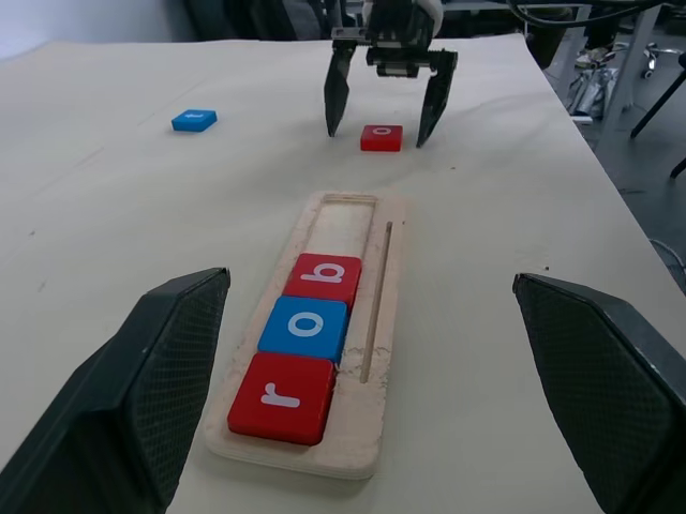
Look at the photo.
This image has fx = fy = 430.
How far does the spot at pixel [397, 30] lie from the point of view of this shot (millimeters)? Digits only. 310
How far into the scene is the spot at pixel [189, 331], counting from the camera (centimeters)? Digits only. 7.5
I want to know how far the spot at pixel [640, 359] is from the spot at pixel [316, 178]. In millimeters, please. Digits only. 252
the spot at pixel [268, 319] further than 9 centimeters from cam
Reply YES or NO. YES
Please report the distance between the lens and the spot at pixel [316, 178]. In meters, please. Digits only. 0.295
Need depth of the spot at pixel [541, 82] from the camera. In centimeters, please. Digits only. 44.9
